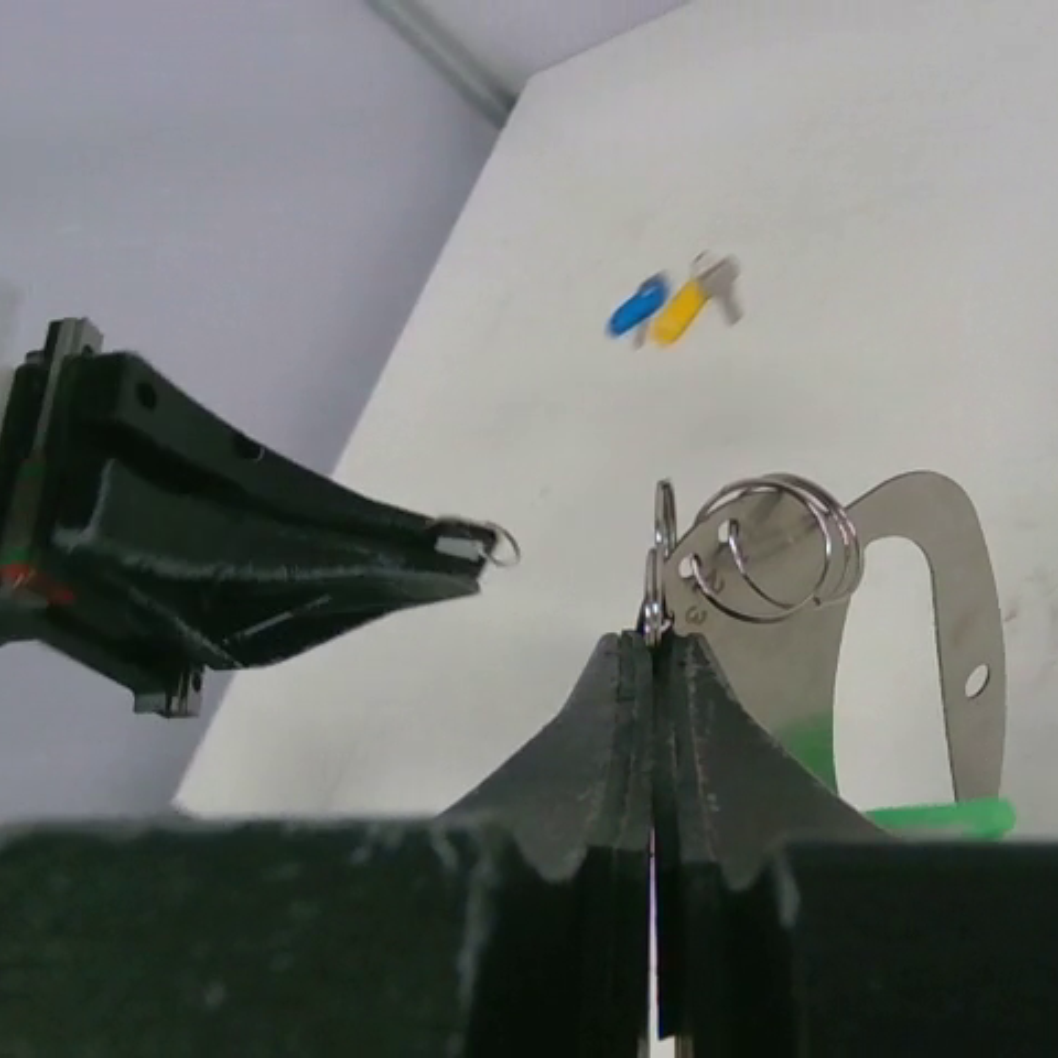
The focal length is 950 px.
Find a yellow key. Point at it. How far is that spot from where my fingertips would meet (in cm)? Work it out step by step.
Where the fingertips would meet: pixel (656, 651), depth ≈ 14.9 cm
Yellow key: pixel (679, 309), depth ≈ 56.8 cm
Forward = object depth − fingertip depth = 56.8 − 14.9 = 41.9 cm
Right of the fingertips ≈ 1.0 cm
Down from the fingertips ≈ -15.3 cm
Total distance = √(forward² + right² + down²) = √(41.9² + 1.0² + (-15.3)²) = 44.6 cm
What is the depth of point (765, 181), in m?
0.571
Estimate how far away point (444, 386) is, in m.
0.726
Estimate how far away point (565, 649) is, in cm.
50.0
